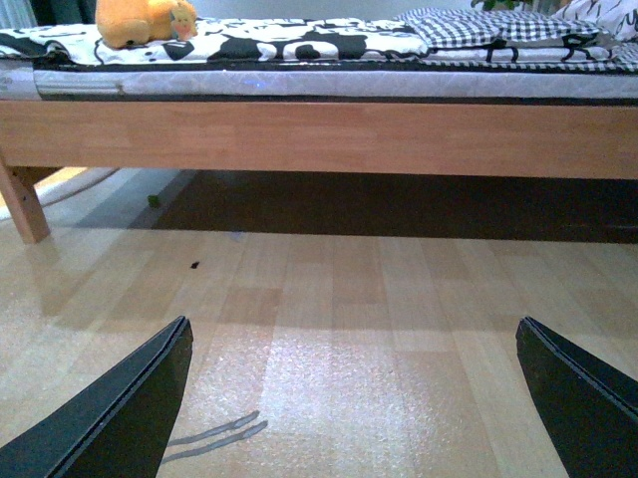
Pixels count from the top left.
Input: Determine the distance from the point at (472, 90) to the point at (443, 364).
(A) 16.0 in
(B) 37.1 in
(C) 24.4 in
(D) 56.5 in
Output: (C)
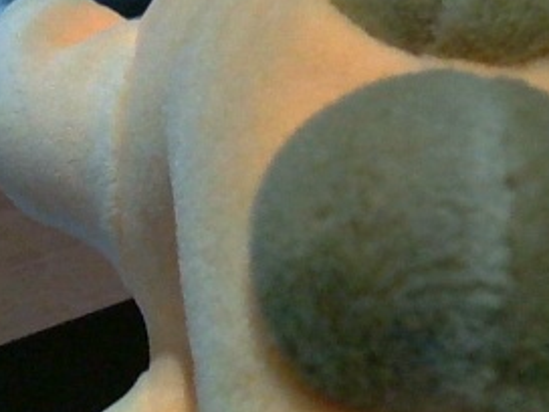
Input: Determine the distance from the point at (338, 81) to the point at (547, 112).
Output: 0.7 in
